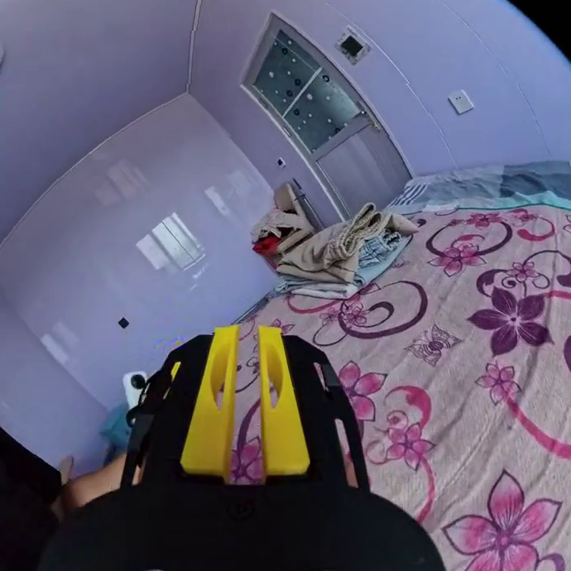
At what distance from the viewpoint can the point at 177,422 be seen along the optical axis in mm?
60

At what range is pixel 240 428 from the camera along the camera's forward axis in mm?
386

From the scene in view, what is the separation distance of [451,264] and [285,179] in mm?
2165

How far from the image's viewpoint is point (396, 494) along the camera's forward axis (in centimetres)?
18.0

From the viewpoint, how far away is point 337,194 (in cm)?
198.2

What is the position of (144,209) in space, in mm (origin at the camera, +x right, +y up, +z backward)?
(-1467, 878, -2178)

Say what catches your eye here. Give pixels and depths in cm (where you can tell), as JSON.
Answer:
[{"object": "bed", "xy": [510, 387]}, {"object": "door", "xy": [337, 131], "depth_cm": 151.4}, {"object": "bedside", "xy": [376, 330], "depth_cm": 46.1}]

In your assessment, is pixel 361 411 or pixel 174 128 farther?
pixel 174 128

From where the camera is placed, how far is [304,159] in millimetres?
1950

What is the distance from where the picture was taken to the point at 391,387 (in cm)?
32.4

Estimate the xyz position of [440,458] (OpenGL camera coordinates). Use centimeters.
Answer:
(19.0, -18.2, -18.8)

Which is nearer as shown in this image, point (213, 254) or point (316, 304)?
point (316, 304)

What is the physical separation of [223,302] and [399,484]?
248.4 cm

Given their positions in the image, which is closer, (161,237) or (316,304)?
(316,304)

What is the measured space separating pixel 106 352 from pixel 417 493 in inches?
111.62

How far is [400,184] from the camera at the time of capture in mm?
1431

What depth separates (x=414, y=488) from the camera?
176 mm

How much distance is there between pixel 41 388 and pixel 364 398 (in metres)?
3.294
